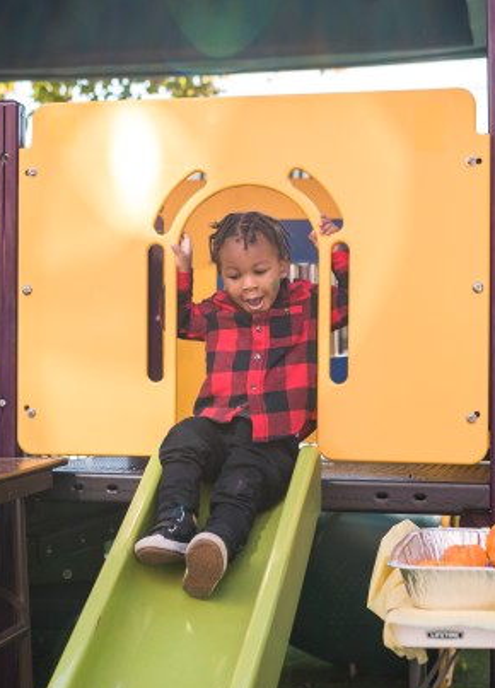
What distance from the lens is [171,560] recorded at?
354cm

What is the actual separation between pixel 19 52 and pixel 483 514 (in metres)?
4.06

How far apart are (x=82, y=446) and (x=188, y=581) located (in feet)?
3.46

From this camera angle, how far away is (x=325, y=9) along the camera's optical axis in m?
6.62

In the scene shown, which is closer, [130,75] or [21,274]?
[21,274]

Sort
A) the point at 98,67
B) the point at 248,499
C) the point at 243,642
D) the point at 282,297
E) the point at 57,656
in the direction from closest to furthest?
the point at 243,642, the point at 248,499, the point at 282,297, the point at 57,656, the point at 98,67

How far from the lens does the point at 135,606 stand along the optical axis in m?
3.45

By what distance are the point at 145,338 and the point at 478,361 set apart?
3.80 feet

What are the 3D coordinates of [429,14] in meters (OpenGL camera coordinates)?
(0.96, 1.74, -6.47)

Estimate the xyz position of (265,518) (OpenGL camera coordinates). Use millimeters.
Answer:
(56, -556, -3875)

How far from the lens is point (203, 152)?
4.24 metres

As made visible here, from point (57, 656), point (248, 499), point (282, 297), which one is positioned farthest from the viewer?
point (57, 656)

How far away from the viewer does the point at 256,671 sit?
298 cm

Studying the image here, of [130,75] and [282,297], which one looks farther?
[130,75]

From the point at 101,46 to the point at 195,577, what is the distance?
167 inches

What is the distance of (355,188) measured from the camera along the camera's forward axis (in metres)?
4.15

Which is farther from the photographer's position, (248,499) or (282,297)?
(282,297)

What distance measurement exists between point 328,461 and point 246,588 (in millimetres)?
1056

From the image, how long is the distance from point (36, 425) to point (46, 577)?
0.81 meters

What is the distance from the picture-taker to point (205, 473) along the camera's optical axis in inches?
158

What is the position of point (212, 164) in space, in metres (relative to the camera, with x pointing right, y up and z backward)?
(-0.12, 0.63, -4.24)

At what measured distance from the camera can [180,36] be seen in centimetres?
682

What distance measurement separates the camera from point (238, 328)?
177 inches
